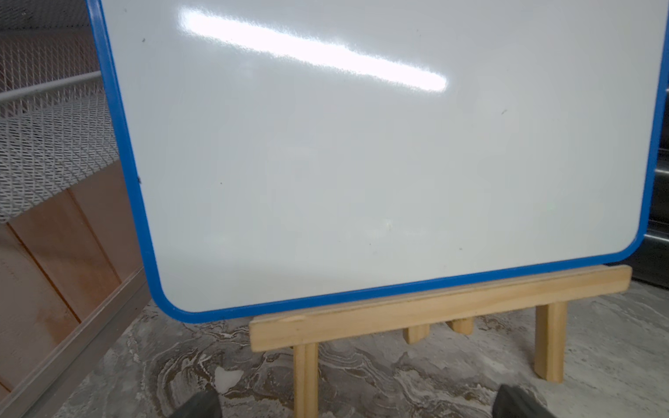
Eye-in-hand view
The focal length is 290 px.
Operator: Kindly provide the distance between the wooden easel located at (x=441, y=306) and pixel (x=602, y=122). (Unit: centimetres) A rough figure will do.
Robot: 13
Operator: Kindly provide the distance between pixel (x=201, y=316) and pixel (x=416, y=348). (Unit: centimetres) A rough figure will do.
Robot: 16
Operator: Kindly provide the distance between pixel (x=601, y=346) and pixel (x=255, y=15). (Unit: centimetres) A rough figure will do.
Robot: 32
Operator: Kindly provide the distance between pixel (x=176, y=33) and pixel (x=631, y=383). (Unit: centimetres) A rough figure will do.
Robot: 34
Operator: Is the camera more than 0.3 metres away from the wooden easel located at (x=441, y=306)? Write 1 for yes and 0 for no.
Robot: 0
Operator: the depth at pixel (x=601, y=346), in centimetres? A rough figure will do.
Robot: 21
